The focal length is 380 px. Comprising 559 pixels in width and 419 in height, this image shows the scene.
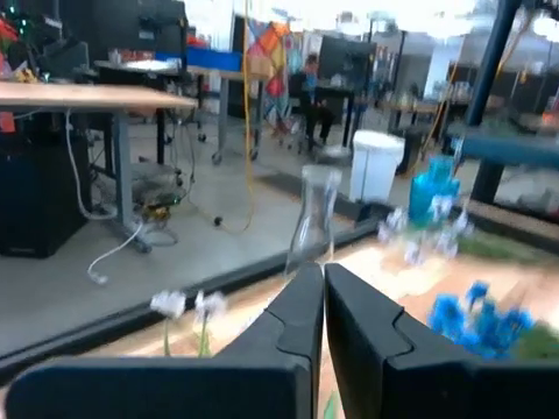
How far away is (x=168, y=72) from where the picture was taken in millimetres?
2945

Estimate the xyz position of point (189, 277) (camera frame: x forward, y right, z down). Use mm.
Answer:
(2022, -481, 364)

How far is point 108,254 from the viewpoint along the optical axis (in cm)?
215.0

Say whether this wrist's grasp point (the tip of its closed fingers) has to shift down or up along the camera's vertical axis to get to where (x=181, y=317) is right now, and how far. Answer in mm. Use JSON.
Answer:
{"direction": "down", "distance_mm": 90}

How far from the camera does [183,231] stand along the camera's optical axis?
8.363ft

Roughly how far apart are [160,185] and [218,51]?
1631 mm

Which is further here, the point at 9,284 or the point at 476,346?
the point at 9,284

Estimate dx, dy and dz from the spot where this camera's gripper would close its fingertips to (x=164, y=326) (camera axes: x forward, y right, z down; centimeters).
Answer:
(26.0, -12.5, 9.4)

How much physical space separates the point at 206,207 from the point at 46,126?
3.970 ft

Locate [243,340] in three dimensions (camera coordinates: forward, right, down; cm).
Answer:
(6.4, -0.6, 2.2)

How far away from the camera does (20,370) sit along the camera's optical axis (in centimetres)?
29.5

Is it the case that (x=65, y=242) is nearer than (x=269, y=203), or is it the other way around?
(x=65, y=242)

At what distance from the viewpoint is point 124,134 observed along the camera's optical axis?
2.272m

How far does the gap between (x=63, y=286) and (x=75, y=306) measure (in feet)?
0.592

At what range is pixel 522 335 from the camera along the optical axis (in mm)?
357

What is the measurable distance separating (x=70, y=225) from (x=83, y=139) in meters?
0.561

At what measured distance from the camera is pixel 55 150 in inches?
82.39

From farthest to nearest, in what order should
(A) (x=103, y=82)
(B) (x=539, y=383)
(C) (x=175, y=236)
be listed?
1. (A) (x=103, y=82)
2. (C) (x=175, y=236)
3. (B) (x=539, y=383)

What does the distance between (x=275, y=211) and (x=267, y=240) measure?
57.2cm

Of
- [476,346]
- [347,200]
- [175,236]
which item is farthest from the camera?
[347,200]

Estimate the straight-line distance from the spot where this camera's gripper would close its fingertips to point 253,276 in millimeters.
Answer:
354

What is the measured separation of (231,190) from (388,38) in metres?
3.109

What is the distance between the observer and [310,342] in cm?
6.2

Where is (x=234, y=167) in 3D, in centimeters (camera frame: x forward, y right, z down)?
(419.3, -49.4, -46.9)

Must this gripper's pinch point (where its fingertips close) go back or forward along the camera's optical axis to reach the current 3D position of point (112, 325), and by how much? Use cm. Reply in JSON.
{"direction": "forward", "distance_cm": 23.8}

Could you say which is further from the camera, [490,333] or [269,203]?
[269,203]

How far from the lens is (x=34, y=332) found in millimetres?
1517
